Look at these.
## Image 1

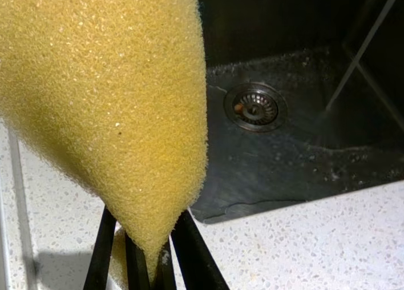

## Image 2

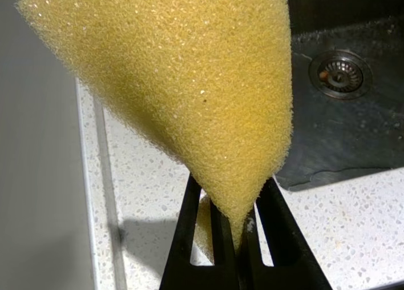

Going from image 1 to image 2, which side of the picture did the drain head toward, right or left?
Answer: Right
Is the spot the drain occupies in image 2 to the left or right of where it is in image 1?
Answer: Right
